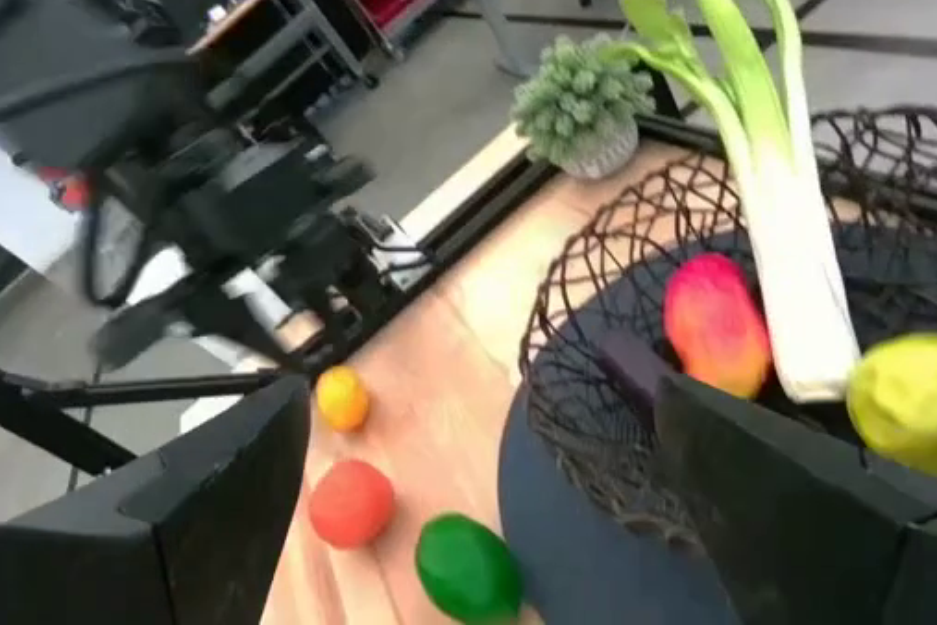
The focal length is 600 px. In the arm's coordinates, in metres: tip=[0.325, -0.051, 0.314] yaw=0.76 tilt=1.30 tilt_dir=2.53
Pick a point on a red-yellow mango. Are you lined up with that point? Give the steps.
Red-yellow mango: at (714, 320)
Spot straight below the gripper: below the picture
Offset right in the picture ≈ 0.043 m
Offset up in the picture ≈ 0.210 m
Picture right, in the arm's axes = (cos(yaw), sin(yaw)) = (cos(0.76), sin(0.76)) = (0.725, 0.689)
Picture up, in the arm's axes = (-sin(yaw), cos(yaw)) = (-0.689, 0.725)
Move = offset right · picture right + offset up · picture up = 0.043 · (0.725, 0.689) + 0.210 · (-0.689, 0.725) = (-0.114, 0.182) m
Goal = tip + move = (0.325, -0.051) + (-0.114, 0.182) = (0.211, 0.131) m
Length of the move = √((-0.114)² + 0.182²) = 0.215 m
Lined up (within 0.02 m)? 0.215 ≥ 0.02, so no
